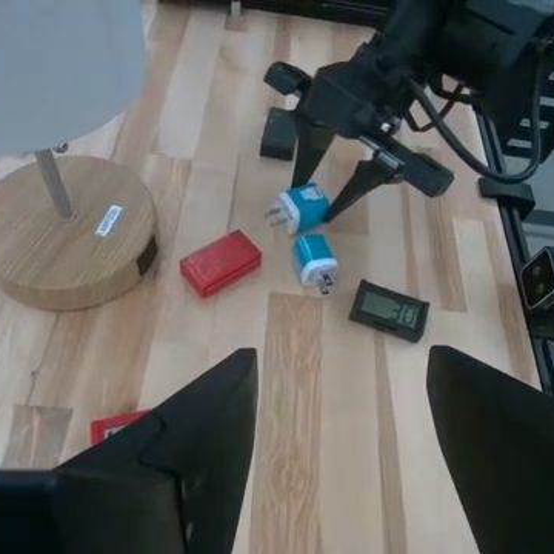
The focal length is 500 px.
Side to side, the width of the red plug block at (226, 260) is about 1.5 inches.
